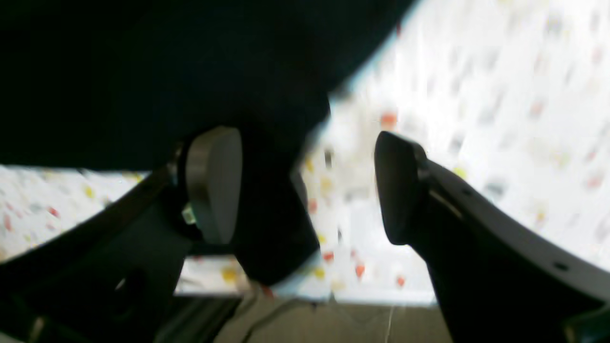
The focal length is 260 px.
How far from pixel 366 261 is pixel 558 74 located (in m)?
0.17

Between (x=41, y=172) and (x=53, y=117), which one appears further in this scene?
(x=41, y=172)

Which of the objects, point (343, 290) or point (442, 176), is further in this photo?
point (343, 290)

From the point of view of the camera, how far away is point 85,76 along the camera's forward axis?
0.19m

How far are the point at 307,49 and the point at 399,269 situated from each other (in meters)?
0.17

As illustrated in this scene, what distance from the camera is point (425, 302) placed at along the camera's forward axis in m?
0.18

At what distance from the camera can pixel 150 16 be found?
0.18 metres

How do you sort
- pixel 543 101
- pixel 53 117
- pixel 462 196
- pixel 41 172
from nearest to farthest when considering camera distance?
pixel 462 196
pixel 543 101
pixel 53 117
pixel 41 172

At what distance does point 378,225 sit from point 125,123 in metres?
0.20

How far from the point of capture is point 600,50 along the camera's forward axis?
151 millimetres

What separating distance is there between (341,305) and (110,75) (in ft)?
0.77

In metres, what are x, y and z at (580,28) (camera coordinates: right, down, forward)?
(0.164, -0.086, 0.152)

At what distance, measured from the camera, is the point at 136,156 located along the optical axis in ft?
0.64

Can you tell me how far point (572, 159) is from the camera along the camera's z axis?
0.517 ft

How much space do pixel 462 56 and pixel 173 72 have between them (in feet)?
0.62

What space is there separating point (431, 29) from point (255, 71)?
11.9 cm

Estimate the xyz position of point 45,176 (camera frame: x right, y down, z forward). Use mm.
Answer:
(-248, 4, 246)

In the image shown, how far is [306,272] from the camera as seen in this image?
199 mm

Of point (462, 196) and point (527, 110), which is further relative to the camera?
point (527, 110)

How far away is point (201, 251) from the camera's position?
0.711ft

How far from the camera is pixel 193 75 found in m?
0.18

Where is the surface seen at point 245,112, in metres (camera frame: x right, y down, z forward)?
(-0.038, -0.039, 0.169)

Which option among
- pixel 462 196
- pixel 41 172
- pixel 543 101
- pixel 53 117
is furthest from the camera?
pixel 41 172
